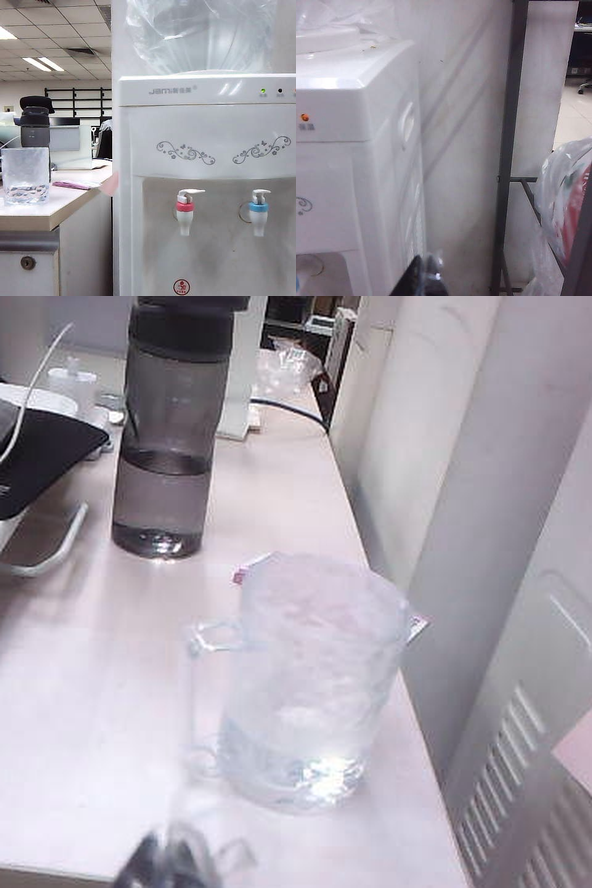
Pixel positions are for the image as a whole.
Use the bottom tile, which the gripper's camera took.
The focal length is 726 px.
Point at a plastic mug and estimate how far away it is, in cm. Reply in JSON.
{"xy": [305, 678], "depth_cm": 31.2}
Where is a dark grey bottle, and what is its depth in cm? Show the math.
Position in the image: (169, 418)
Endpoints: (126, 403), (219, 421)
Apparent span = sqrt((219 - 126)^2 + (421 - 403)^2) = 95 px
Actual span: about 6.5 cm
Depth = focal length * actual span / apparent span = 726 * 6.5 / 95 = 49.7 cm
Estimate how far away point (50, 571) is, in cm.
49.3
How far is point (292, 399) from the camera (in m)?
1.002
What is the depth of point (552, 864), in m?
0.440
